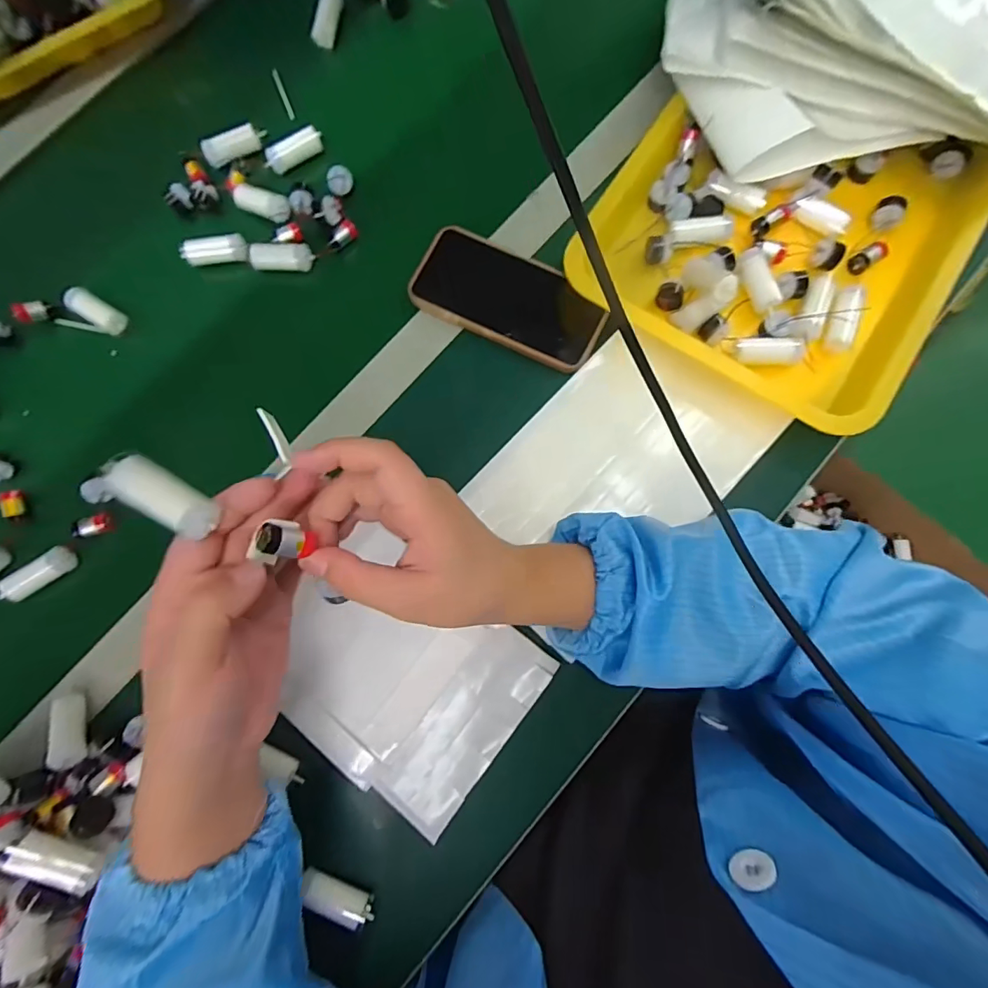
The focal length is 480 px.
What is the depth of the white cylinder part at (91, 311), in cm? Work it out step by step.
Edge pixels: (64, 292), (125, 331)
True span: about 6.4 cm
Apparent span = sqrt((125 - 64)^2 + (331 - 292)^2) = 72 px
Distance from the camera = focal length * true span / apparent span = 480 * 6.4 / 72 = 42.7 cm
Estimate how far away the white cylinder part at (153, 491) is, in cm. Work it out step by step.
Edge pixels: (105, 464), (215, 528)
True span: about 6.1 cm
Apparent span = sqrt((215 - 105)^2 + (528 - 464)^2) = 127 px
Distance from the camera = focal length * true span / apparent span = 480 * 6.1 / 127 = 23.1 cm
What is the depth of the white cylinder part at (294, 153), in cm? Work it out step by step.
Edge pixels: (266, 165), (321, 133)
True span: about 5.9 cm
Apparent span = sqrt((321 - 266)^2 + (165 - 133)^2) = 64 px
Distance from the camera = focal length * true span / apparent span = 480 * 5.9 / 64 = 44.2 cm
